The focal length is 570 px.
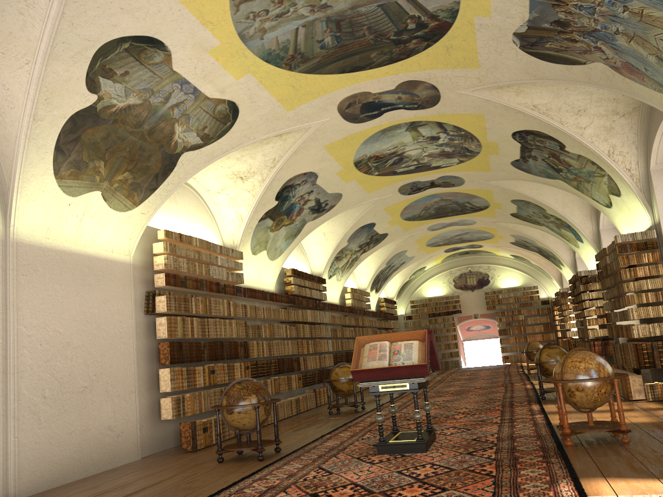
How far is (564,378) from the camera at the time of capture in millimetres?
8829

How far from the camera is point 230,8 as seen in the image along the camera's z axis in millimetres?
9214

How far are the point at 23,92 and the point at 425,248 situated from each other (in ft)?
88.1

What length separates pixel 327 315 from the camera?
23.3 metres

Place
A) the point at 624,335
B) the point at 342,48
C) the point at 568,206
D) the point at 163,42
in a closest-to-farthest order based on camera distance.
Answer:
1. the point at 163,42
2. the point at 342,48
3. the point at 624,335
4. the point at 568,206

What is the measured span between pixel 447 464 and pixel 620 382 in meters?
7.71

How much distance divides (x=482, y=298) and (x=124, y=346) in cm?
3104

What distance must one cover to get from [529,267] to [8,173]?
34.6 meters

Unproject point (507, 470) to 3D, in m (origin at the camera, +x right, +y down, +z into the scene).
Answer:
(2.26, 2.71, 7.38)

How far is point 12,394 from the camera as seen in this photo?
29.2ft

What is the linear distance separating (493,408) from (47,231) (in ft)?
35.0

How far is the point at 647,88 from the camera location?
9.70 metres

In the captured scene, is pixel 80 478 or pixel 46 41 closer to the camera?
pixel 46 41

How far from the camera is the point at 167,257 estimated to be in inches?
496

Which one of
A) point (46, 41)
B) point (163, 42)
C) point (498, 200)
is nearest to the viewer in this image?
point (46, 41)

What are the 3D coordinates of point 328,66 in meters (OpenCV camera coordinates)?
(-0.06, -3.92, 11.66)

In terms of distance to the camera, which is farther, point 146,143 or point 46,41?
point 146,143

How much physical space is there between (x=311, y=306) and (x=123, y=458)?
11117mm

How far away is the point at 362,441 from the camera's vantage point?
1093 cm

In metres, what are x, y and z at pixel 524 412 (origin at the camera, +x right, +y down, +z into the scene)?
(4.27, 3.39, 12.74)

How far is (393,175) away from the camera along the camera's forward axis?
19258mm

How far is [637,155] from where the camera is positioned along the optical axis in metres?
13.5

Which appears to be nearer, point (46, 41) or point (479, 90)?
point (46, 41)
